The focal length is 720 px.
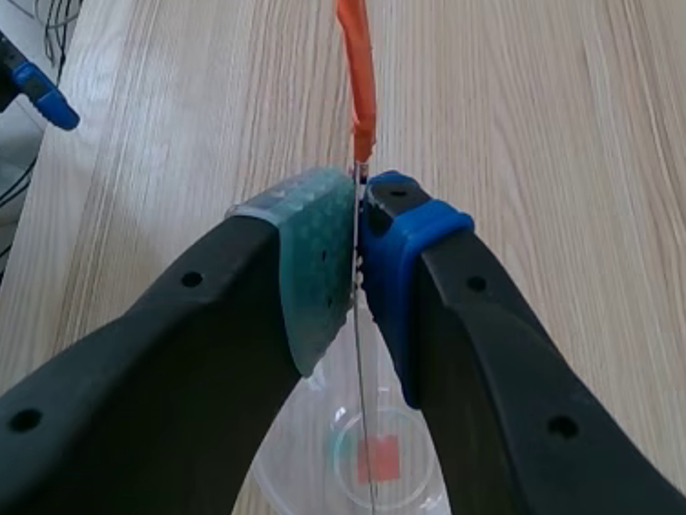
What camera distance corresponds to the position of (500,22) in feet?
1.532

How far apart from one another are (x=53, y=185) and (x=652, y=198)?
1.170 ft

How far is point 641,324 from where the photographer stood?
369 millimetres

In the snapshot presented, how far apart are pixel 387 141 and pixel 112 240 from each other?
170 mm

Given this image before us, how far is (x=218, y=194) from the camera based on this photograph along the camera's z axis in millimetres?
433

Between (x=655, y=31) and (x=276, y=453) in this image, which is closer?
(x=276, y=453)

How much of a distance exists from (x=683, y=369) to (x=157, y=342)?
0.341 m

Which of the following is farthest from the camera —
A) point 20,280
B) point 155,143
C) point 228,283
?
point 155,143

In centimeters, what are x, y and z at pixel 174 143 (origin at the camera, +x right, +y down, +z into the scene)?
(-10.4, -7.1, 45.2)

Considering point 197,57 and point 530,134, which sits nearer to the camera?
point 530,134

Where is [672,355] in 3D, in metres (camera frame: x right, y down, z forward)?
(0.170, 0.051, 0.360)

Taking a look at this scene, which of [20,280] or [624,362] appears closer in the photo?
[624,362]

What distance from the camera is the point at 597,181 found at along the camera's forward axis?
0.407m

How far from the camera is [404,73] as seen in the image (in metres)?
0.456

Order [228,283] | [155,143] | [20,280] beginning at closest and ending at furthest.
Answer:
1. [228,283]
2. [20,280]
3. [155,143]

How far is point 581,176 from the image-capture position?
16.14 inches

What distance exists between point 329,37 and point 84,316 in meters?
0.232

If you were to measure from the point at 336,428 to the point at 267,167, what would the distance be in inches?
6.37

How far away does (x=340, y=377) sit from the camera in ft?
1.238

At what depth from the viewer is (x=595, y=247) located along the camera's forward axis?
0.390m

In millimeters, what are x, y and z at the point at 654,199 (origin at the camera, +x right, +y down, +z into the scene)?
(181, -33, 398)

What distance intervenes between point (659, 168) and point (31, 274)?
367mm

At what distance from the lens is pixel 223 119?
0.456 meters
